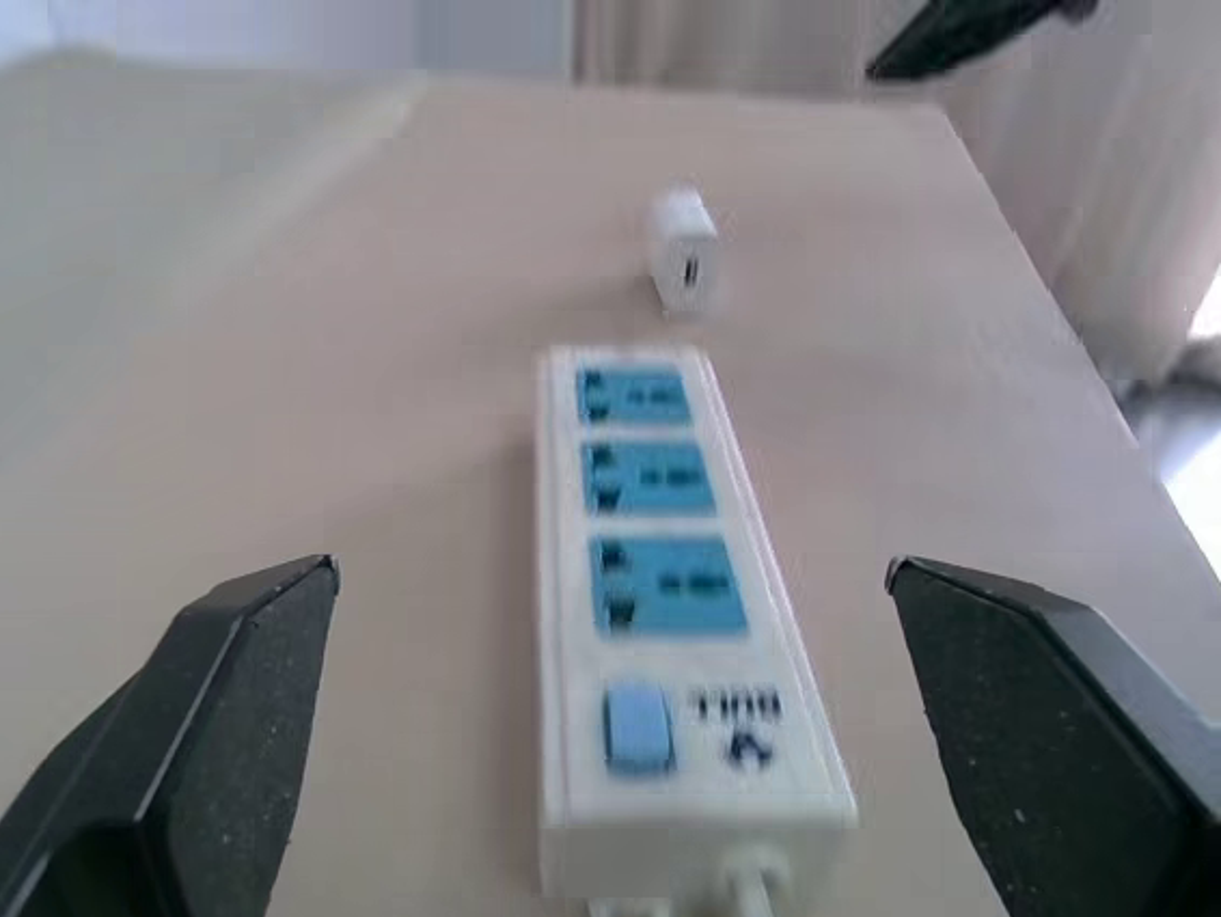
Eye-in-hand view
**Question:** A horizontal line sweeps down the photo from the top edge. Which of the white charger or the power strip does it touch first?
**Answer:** the white charger

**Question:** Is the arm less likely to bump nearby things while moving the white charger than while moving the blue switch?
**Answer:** no

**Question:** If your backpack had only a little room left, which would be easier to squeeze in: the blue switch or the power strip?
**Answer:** the blue switch

